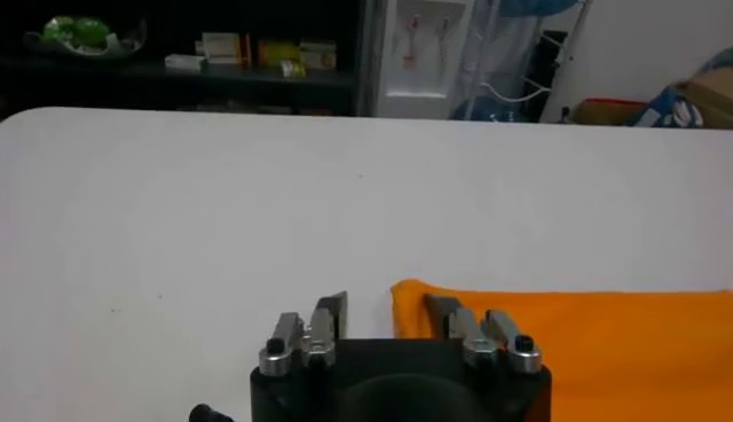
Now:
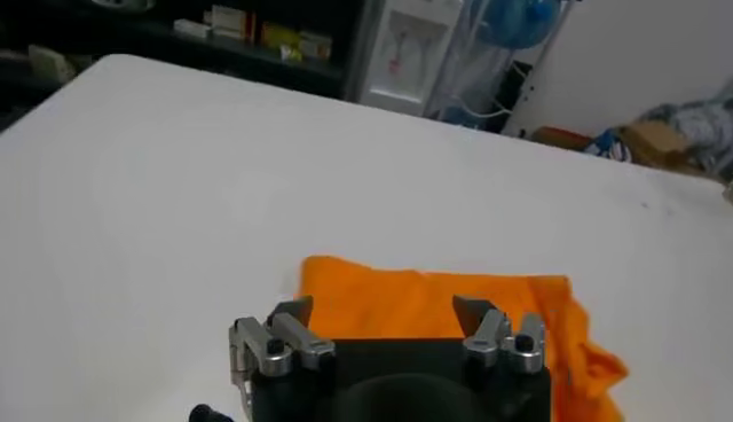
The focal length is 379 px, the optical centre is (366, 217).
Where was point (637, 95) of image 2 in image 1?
[696, 43]
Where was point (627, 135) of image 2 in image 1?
[690, 92]
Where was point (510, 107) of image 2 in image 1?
[547, 83]
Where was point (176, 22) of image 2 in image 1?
[167, 58]
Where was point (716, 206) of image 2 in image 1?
out of view
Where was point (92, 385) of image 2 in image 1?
out of view
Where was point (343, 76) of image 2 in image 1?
[353, 83]
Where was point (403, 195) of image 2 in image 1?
[485, 263]
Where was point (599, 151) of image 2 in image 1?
[660, 117]
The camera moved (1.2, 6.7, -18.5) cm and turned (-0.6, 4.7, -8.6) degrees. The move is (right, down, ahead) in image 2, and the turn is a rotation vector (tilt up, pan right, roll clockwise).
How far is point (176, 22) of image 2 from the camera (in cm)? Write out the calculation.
In image 1: (167, 58)
Lens distortion: small
Corrected for the turn = (167, 58) rotated by (0.6, -4.7, 8.6) degrees = (153, 14)
Parallax in x = 153 − 176 = -23 px
Pixels from centre = 153 − 366 = -213 px
Depth = (focal length × move right − pixels from centre × move ahead) ÷ parallax = (379 × 1.2 − (-213) × (-18.5)) ÷ (-23) = (454.8 − 3940.5) ÷ (-23) = -3485.7 ÷ (-23) = 151.6 cm
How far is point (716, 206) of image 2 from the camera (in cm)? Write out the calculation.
In image 1: out of view, so can't triangulate
Depth by eye ≈ 69.6 cm
